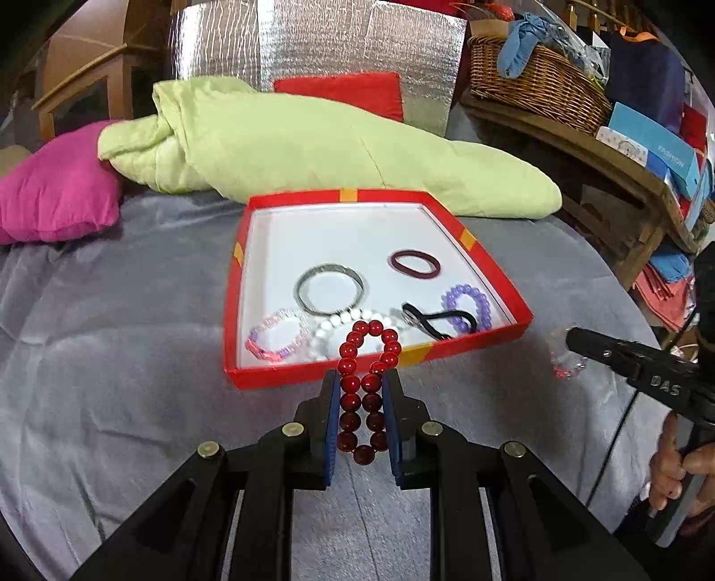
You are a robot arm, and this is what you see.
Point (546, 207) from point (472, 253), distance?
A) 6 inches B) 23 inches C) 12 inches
C
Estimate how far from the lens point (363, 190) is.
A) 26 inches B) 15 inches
B
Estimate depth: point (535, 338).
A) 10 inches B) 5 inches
A
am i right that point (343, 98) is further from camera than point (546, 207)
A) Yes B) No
A
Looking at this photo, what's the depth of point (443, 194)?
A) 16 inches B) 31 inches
A
